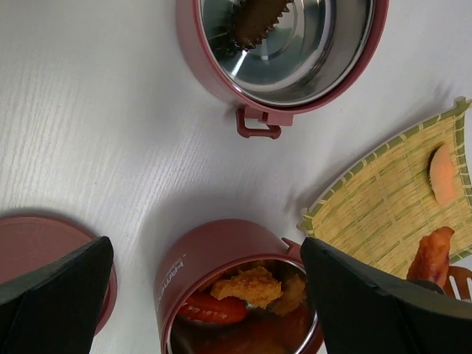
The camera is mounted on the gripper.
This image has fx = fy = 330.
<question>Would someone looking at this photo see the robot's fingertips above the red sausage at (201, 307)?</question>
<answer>yes</answer>
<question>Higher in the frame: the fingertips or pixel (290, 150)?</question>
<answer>pixel (290, 150)</answer>
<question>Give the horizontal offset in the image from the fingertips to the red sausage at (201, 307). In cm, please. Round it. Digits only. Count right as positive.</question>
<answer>-1</answer>
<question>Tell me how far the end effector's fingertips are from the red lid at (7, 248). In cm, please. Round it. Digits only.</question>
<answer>22</answer>
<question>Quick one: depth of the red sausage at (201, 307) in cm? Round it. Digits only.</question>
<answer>32</answer>
